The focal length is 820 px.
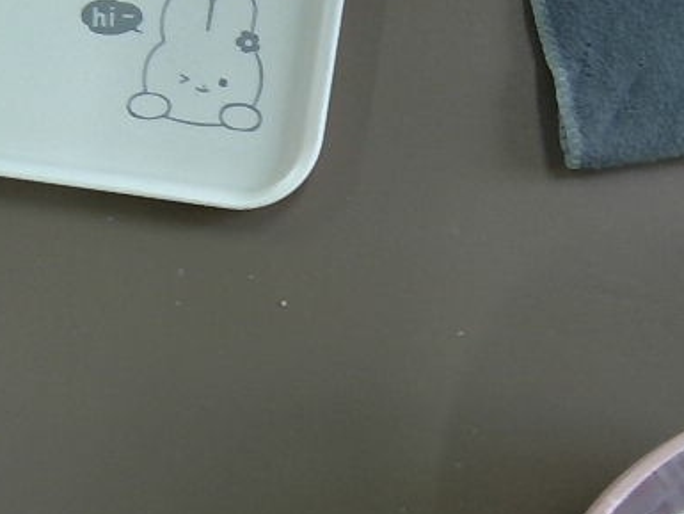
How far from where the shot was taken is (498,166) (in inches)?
13.69

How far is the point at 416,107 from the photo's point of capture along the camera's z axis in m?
0.354

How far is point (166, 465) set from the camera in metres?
0.342

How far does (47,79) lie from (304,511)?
221mm

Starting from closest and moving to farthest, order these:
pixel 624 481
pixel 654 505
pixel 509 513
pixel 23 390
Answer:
pixel 624 481 → pixel 654 505 → pixel 509 513 → pixel 23 390

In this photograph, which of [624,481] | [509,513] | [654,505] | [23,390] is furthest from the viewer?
[23,390]

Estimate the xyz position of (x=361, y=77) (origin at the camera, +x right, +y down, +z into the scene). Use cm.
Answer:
(0.8, -7.7, 35.7)

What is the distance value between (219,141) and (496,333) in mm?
144

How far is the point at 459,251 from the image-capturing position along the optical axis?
13.56 inches

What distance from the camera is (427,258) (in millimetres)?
345

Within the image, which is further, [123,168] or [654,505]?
[123,168]

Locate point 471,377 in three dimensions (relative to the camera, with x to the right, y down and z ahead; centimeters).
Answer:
(5.3, 5.0, 33.7)

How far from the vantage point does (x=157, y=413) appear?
1.134 ft

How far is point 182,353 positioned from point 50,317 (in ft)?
0.200

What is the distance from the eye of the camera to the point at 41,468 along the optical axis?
34.6 centimetres

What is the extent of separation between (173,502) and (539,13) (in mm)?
255

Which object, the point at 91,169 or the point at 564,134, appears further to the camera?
the point at 91,169

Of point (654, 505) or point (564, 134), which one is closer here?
point (654, 505)

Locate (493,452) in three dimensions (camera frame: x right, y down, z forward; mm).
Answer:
(61, 79, 332)

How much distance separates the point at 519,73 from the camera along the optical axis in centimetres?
35.2

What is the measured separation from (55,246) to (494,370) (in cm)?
19.7

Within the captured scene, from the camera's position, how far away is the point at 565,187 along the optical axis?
34.5 centimetres

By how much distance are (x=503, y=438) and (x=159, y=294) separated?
0.515 feet
